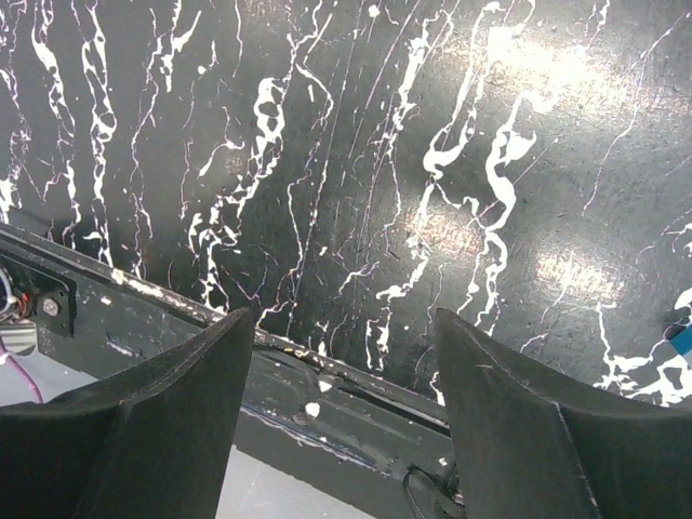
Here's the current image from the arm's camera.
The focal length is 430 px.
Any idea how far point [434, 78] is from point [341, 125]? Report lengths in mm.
69mm

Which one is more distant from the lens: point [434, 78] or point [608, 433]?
point [434, 78]

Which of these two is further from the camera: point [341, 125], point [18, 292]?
point [18, 292]

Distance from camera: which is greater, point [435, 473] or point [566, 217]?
point [435, 473]

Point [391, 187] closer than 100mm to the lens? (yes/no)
no

